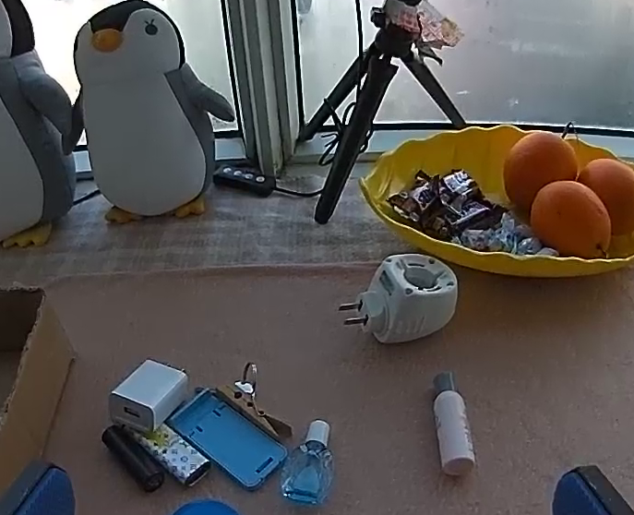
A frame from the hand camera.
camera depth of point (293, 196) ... 57.4 cm.
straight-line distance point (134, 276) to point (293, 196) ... 18.1 cm.
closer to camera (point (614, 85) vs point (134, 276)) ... Point (134, 276).
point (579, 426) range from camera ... 33.9 cm.
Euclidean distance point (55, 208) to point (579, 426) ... 51.7 cm.
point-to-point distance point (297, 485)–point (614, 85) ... 56.8 cm.
